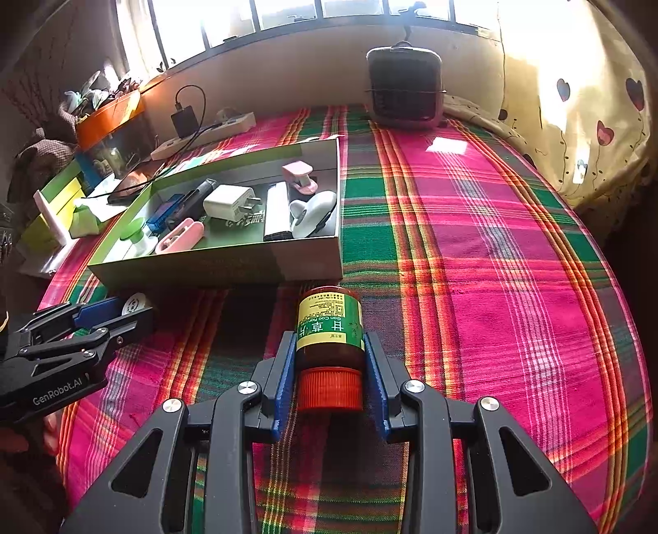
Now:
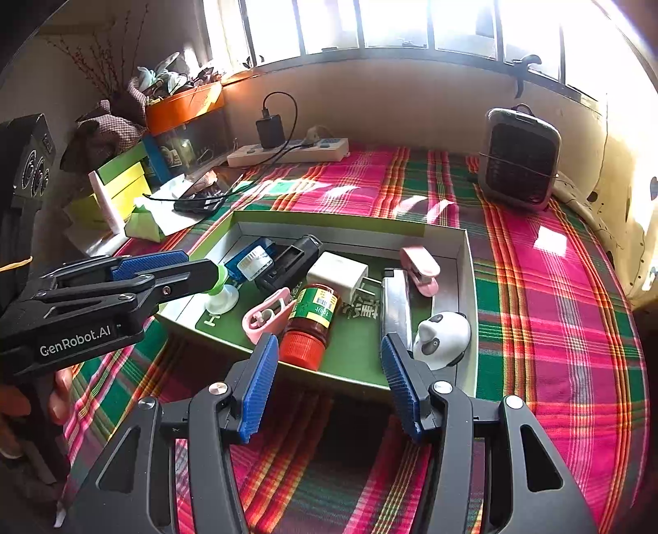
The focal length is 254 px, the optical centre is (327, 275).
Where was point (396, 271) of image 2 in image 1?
[278, 184]
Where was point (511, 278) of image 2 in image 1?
[398, 172]
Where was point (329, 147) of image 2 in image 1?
[235, 122]
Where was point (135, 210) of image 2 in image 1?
[75, 210]
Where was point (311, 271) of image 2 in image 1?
[205, 200]
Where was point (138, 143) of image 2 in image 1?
[72, 161]
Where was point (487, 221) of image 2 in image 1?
[376, 140]
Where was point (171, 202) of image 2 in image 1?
[105, 197]
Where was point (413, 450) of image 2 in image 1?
hidden
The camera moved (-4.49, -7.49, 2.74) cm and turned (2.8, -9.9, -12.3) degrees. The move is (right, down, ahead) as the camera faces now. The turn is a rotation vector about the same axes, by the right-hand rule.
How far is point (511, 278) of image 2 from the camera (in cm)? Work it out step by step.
In image 1: (398, 172)
Lens distortion: too large to triangulate
Depth by eye: about 19.6 cm
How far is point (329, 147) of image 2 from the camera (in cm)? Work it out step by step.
In image 1: (235, 122)
Lens distortion: too large to triangulate
Depth by eye: about 42.0 cm
